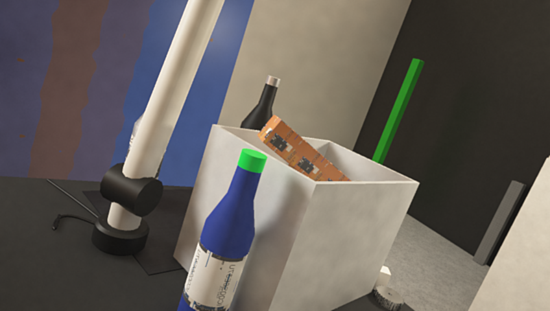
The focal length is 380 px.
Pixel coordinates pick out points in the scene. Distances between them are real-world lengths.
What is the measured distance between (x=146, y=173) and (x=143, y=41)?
0.63 meters

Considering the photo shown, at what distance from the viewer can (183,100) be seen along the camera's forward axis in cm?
55.5

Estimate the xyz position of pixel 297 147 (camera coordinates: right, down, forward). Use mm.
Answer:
(32, -11, 540)

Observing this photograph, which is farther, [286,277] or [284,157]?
[284,157]

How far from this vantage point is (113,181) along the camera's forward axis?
1.766 ft

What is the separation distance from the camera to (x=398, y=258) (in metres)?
2.68

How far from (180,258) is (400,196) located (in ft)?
1.18

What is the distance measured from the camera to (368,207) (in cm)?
54.0

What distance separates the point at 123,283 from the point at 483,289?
1624 millimetres

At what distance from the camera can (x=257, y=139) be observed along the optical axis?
2.018 ft

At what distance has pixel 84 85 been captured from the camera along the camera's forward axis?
1.00 metres

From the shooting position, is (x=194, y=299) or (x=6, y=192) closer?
(x=194, y=299)

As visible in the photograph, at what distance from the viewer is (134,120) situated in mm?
1118

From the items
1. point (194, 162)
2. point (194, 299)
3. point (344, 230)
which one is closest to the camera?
point (194, 299)

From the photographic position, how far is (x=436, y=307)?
2.17m

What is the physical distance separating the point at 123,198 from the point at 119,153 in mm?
650

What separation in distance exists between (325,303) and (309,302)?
5.5 cm

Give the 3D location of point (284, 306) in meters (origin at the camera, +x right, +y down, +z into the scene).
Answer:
(0.012, 0.191, 0.483)

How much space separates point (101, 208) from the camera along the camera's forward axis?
2.179ft

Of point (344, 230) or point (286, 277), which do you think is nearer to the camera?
point (286, 277)

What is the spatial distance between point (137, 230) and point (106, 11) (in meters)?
0.67

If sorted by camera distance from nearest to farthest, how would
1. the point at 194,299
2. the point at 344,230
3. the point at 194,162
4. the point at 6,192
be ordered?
the point at 194,299 → the point at 344,230 → the point at 6,192 → the point at 194,162

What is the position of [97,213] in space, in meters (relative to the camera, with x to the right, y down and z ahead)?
(-0.302, 0.099, 0.647)
